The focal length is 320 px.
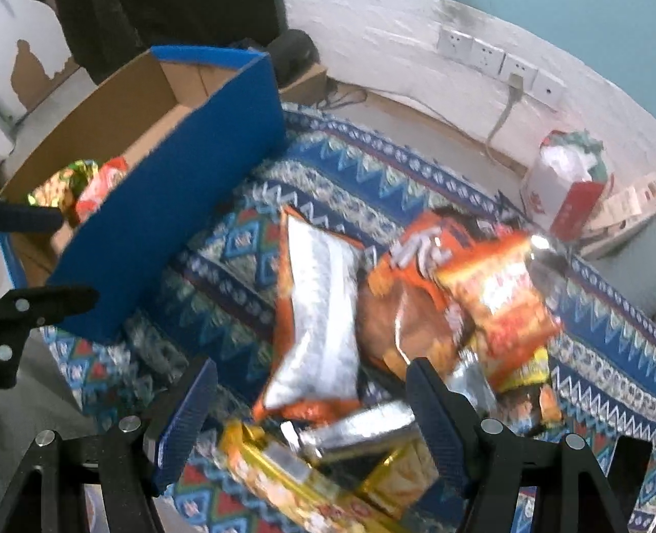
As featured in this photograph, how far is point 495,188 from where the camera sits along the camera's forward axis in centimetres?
75.9

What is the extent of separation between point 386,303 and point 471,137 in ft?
2.668

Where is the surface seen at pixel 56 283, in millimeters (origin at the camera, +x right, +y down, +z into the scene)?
(-192, 10, 163)

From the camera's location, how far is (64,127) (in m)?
0.263

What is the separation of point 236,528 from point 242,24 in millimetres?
1051

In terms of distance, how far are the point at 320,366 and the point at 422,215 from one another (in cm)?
15.0

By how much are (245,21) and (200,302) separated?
87.5cm

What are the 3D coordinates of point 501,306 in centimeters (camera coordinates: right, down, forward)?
(11.1, 2.4, 17.8)

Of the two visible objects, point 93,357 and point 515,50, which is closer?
point 93,357

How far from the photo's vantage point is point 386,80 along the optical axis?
824mm

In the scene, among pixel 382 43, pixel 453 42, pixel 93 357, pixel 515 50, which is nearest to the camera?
pixel 93 357

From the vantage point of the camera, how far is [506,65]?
21.89 inches

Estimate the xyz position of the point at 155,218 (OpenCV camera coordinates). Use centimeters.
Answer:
(-14.3, -4.2, 23.4)

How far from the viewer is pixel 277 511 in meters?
0.181

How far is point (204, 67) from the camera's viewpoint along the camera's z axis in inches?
11.82

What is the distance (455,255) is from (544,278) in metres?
0.100

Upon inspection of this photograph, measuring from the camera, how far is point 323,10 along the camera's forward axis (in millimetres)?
703

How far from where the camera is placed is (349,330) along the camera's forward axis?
20.0 cm

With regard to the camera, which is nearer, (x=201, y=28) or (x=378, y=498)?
(x=378, y=498)

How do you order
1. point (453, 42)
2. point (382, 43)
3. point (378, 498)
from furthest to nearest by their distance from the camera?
point (382, 43) → point (453, 42) → point (378, 498)

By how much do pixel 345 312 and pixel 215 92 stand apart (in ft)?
0.662

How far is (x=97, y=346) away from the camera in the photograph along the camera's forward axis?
243 millimetres

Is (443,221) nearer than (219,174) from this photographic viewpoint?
Yes
